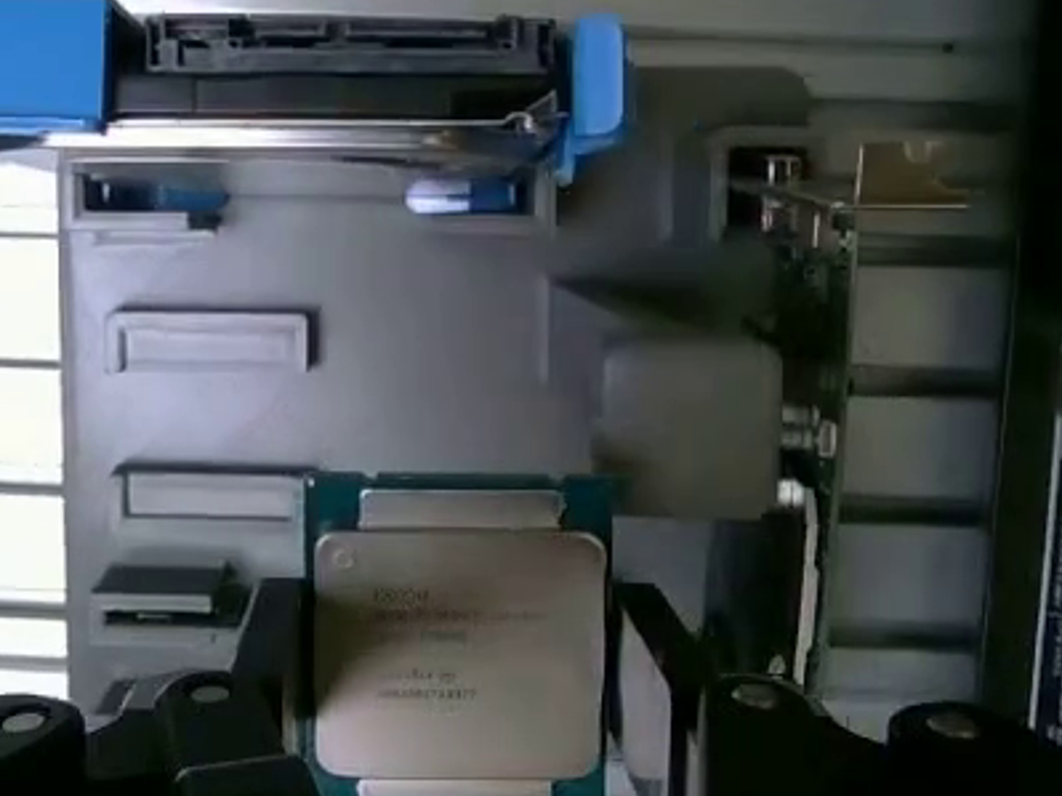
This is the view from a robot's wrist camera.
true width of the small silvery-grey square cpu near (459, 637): 3.8 cm.
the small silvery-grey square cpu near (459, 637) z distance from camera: 13.9 cm.
